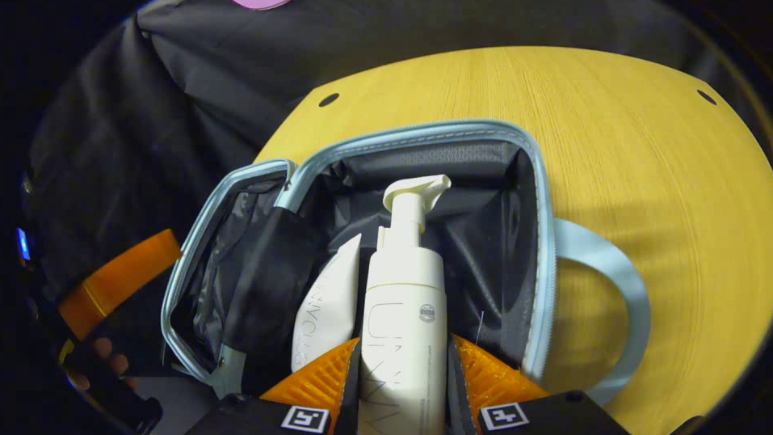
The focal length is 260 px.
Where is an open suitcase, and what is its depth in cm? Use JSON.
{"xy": [533, 204], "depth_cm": 13.7}
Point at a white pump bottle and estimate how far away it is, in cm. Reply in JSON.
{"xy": [404, 326], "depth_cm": 11.6}
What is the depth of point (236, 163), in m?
0.673
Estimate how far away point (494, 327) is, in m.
0.158
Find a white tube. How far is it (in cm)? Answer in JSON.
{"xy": [327, 314], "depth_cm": 18.4}
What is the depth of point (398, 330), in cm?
11.5
